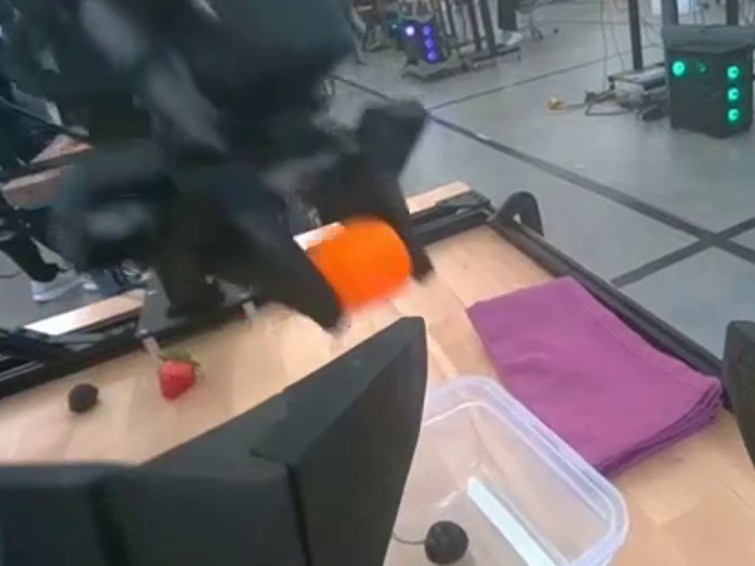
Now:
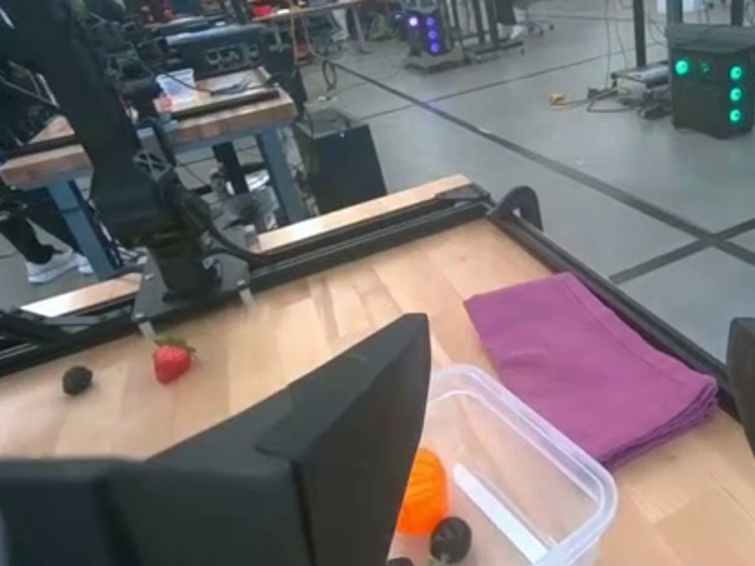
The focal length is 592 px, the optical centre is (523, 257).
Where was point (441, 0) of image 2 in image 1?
[436, 9]
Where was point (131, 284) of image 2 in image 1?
[135, 301]
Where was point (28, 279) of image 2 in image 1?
[32, 298]
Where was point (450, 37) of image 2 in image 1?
[447, 45]
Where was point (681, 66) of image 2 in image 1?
[678, 67]
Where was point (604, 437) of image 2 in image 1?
[608, 441]
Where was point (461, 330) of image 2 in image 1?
[464, 337]
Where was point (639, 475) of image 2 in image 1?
[645, 478]
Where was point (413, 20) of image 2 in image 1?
[410, 30]
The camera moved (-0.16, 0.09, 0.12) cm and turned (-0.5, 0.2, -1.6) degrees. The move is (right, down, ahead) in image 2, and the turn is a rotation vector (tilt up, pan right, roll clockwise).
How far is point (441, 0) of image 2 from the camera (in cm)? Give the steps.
Match in image 1: (436, 9)
Lens distortion: small
With the camera's turn undone = (436, 9) rotated by (0.5, -0.2, 1.6) degrees = (441, 0)
Shift in x = 441 - 441 = 0 px, too small to triangulate
Depth ≈ 538.4 cm
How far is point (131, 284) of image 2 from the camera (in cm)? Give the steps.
Match in image 1: (135, 301)
Lens distortion: small
With the camera's turn undone = (135, 301) rotated by (0.5, -0.2, 1.6) degrees = (131, 285)
Shift in y = 285 - 284 = 1 px, too small to triangulate
Depth ≈ 75.0 cm
